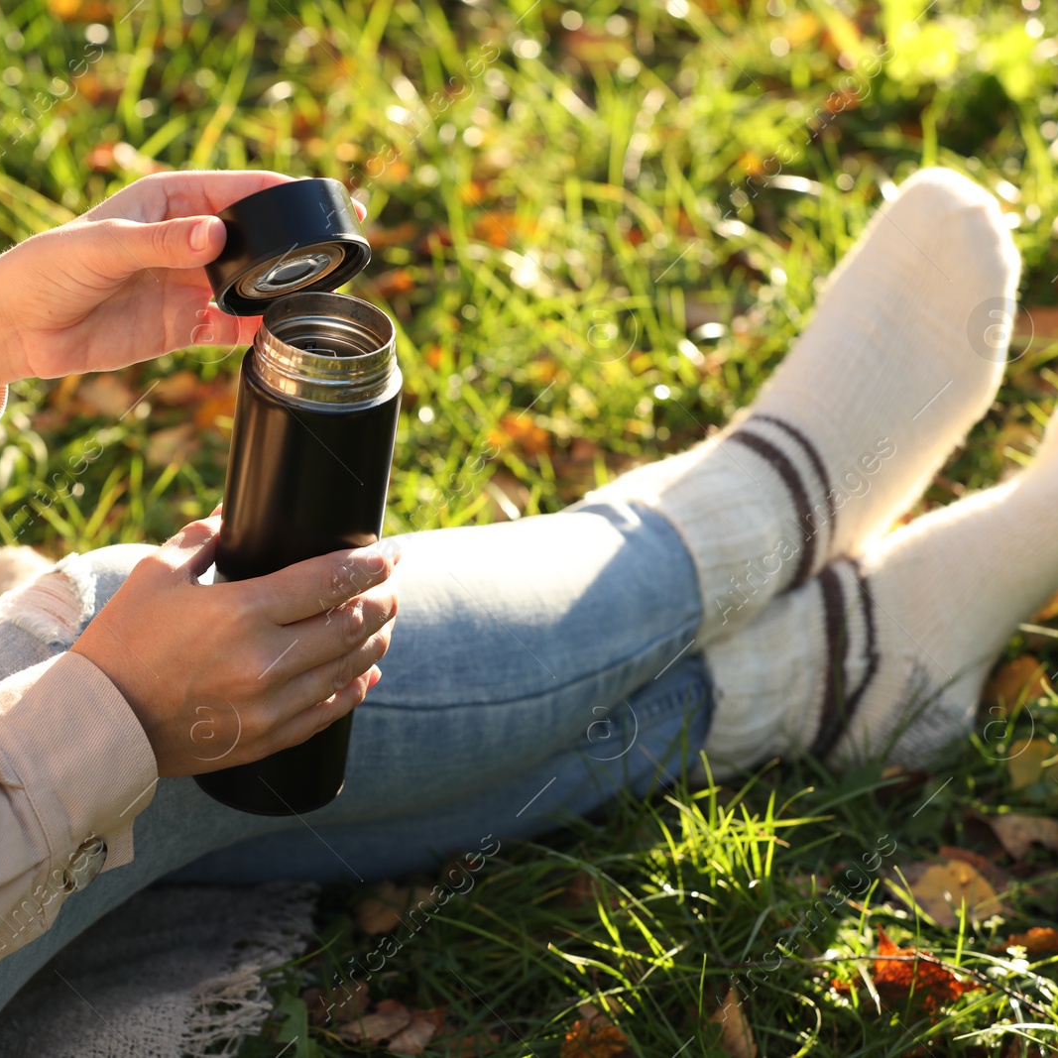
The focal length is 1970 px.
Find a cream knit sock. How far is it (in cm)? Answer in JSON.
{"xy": [849, 405], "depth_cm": 98.6}
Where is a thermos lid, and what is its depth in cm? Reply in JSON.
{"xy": [287, 245], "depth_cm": 71.2}
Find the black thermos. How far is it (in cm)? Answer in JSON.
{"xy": [301, 433], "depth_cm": 69.6}
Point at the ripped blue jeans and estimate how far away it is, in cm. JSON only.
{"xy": [429, 740], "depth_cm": 82.0}
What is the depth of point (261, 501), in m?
0.716
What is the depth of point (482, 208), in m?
1.328
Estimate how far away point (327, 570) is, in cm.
70.5
